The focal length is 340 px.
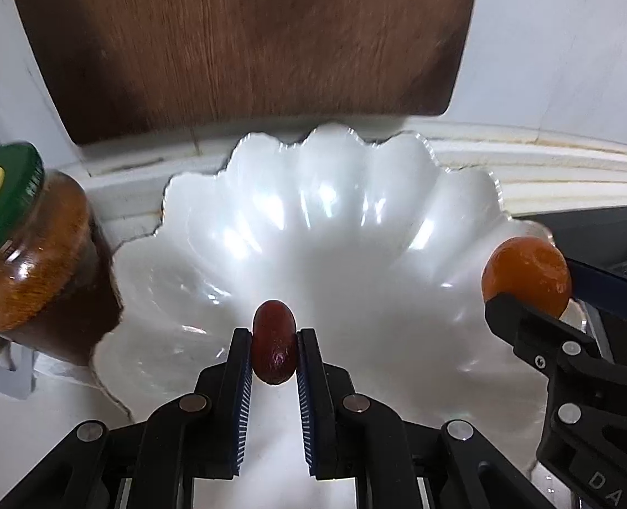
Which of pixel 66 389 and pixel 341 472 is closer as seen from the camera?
pixel 341 472

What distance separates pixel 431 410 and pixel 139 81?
273 millimetres

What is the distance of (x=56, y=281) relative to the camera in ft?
0.426

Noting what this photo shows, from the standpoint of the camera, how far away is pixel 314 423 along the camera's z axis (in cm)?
7.5

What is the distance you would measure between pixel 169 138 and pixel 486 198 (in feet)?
0.811

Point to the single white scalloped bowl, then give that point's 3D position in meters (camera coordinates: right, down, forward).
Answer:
(333, 186), at (0.016, -0.052, 0.260)

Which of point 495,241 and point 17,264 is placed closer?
point 17,264

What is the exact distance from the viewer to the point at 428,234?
0.256 m

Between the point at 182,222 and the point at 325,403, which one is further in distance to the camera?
the point at 182,222

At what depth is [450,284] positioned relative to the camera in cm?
24.2

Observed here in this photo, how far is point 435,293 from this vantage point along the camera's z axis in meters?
0.239

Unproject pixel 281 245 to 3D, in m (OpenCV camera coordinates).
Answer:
(-0.023, -0.006, 0.249)

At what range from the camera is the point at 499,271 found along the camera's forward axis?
13.0 centimetres

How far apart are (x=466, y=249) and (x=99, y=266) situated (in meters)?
0.249

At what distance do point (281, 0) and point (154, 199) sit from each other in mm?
196

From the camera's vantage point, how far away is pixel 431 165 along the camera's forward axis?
0.244m

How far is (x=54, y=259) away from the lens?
129 millimetres

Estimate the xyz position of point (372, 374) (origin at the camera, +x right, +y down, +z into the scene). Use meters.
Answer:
(0.039, 0.077, 0.208)
